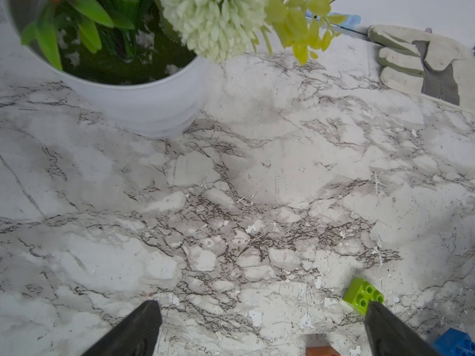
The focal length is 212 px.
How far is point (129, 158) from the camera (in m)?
0.23
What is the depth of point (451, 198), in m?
0.32
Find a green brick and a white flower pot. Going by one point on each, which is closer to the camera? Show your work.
Green brick: pixel (362, 294), depth ≈ 24.2 cm
White flower pot: pixel (137, 106), depth ≈ 15.2 cm
Compare the depths: 15.2 < 24.2
Closer: white flower pot
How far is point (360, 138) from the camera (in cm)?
30.5
